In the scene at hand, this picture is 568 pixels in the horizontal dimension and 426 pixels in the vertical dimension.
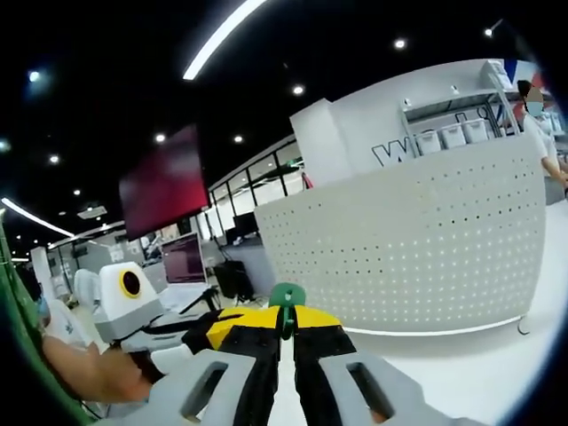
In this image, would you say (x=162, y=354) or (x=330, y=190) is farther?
(x=330, y=190)

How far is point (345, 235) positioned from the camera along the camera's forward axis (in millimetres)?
363

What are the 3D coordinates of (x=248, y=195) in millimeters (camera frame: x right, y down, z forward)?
(-1020, -644, 4938)

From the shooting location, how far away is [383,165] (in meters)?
2.314

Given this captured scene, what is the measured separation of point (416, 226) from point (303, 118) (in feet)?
9.532

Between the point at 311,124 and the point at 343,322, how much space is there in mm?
2808

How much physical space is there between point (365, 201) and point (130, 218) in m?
1.006

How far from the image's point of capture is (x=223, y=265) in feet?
8.173

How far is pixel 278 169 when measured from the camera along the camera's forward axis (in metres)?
4.124

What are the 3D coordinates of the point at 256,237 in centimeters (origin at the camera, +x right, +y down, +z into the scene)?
(-46.7, 27.5, 288.6)

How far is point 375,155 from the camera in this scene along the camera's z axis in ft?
7.716

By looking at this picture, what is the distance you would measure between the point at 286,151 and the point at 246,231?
80.09 inches

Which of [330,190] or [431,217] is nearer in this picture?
[431,217]

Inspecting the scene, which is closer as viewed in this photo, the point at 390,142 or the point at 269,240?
the point at 269,240

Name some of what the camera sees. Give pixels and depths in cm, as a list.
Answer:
- white perforated panel (417, 248): 27.2 cm

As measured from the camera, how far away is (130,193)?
69.0 centimetres

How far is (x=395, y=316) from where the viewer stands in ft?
1.046

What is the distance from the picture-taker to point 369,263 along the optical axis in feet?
1.118
